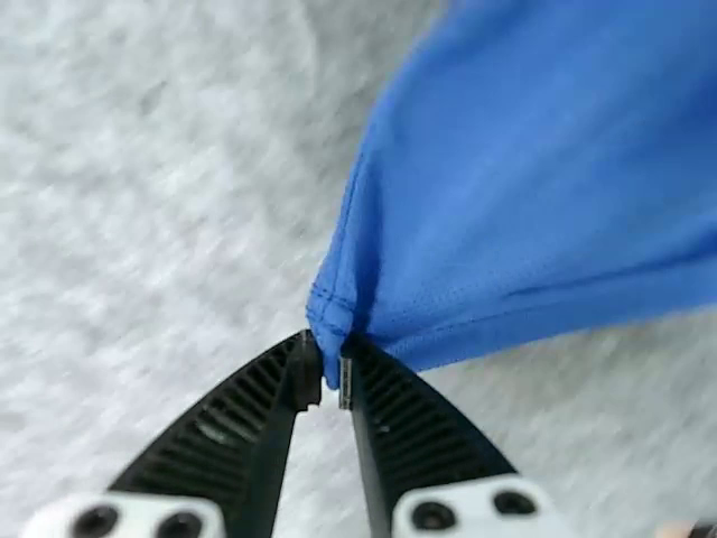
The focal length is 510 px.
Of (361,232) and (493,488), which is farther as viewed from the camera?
(361,232)

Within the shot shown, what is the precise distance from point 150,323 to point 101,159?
5.5cm

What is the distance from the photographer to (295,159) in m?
0.144

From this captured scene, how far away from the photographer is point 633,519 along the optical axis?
208 millimetres

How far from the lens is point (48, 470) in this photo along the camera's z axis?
198mm

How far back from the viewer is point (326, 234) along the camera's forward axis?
153 millimetres

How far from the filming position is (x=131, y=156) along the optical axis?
5.66 inches

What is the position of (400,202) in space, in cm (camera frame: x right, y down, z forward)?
(1.6, -1.7, 14.6)

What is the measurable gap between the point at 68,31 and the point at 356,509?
0.190 meters

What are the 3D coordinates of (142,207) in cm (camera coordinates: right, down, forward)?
(-5.9, -1.6, 15.1)

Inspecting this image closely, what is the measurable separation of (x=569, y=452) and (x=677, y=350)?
5.4 centimetres

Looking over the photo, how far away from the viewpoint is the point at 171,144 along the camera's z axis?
142mm

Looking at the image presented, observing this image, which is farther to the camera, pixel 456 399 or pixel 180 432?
pixel 456 399

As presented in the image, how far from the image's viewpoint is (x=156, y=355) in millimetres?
174

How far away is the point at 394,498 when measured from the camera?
79mm

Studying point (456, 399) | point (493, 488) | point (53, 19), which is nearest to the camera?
point (493, 488)

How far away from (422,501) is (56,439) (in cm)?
17.0

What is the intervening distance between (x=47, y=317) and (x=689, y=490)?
24.7 centimetres

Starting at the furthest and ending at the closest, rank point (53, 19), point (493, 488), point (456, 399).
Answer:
point (456, 399)
point (53, 19)
point (493, 488)

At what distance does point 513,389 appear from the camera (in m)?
0.180

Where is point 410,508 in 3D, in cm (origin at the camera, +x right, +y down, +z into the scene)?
(0.9, 3.5, 7.3)

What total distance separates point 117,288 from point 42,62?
68 mm

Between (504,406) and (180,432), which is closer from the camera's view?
(180,432)
